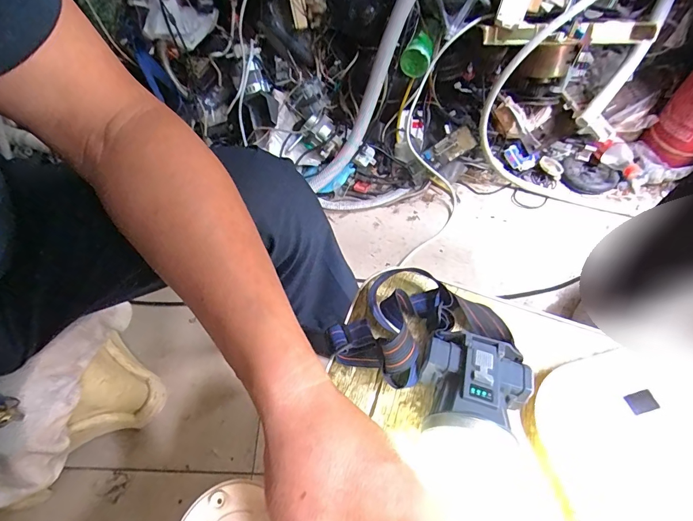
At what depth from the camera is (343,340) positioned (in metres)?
0.28

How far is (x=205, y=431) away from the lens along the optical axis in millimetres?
706

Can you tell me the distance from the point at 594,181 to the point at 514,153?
8.31 inches

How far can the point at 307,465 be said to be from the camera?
17.6 cm

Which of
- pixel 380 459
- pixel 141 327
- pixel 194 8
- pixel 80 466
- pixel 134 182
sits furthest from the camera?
pixel 194 8

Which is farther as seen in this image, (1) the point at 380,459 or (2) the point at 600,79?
(2) the point at 600,79

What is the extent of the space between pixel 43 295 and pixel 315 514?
377mm

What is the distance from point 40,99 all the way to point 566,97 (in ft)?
3.39

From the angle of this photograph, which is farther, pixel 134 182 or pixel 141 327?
pixel 141 327

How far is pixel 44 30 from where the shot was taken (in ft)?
0.71

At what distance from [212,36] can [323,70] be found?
0.29 m

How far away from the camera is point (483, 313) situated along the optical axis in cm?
30.2

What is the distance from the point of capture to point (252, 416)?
0.72 metres

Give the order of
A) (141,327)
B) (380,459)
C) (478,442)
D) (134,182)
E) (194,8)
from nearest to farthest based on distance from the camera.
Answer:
(380,459) → (478,442) → (134,182) → (141,327) → (194,8)

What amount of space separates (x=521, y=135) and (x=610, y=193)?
268mm

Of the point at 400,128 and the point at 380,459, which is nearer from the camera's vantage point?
the point at 380,459

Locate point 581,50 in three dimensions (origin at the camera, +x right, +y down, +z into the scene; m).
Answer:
(0.517, -0.461, 0.840)

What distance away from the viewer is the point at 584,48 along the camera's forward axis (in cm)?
83.4

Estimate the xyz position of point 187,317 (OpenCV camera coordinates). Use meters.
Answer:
(-0.342, 0.122, 0.823)

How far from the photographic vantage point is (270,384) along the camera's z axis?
197 millimetres

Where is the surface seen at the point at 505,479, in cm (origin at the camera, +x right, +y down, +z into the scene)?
(9.3, 12.7, 22.2)

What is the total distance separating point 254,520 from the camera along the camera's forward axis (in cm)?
24.0

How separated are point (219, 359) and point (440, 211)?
61.7cm
